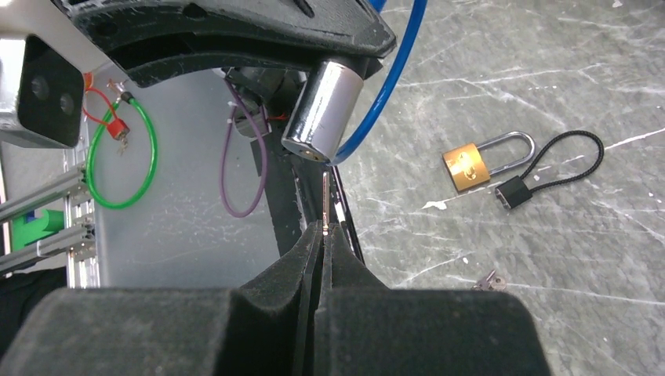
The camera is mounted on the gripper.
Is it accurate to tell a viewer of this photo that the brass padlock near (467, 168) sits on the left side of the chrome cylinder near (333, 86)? no
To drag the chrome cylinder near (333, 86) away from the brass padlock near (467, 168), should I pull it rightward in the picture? no
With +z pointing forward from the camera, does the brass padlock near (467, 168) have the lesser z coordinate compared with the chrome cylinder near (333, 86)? no
